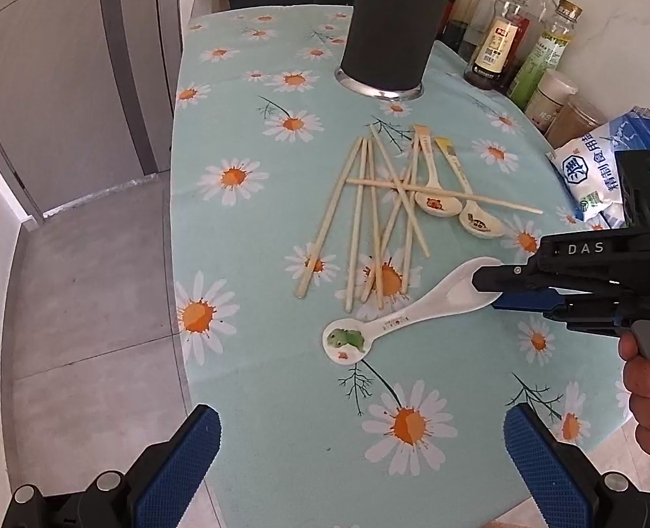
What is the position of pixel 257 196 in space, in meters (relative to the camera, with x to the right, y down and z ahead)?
(-0.058, -0.058, 0.295)

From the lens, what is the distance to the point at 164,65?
107.2 cm

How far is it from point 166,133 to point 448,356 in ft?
4.893

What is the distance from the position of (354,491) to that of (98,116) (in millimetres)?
1523

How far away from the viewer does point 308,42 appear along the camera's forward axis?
0.500 m

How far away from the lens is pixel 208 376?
0.209m

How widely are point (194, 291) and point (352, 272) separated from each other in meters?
0.116

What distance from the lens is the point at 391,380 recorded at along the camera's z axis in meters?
0.216

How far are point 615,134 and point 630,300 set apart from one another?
0.980ft

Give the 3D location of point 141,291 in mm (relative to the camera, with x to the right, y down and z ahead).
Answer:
(-696, 81, 1205)

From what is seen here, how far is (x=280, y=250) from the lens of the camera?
266 mm

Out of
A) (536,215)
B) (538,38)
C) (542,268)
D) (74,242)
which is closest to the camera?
(542,268)

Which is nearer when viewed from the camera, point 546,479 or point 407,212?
point 546,479

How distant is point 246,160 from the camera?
0.319 meters

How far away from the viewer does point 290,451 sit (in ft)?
0.614

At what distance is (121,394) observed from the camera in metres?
0.994

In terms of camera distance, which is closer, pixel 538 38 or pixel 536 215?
pixel 536 215

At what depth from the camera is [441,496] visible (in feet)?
0.574

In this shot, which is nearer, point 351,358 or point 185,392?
point 351,358

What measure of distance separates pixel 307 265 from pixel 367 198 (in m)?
0.088

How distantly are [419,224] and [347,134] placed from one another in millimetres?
133

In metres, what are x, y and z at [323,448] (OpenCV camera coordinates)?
(-0.003, 0.109, 0.190)

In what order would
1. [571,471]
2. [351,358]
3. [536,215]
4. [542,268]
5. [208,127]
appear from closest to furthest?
[571,471], [542,268], [351,358], [536,215], [208,127]
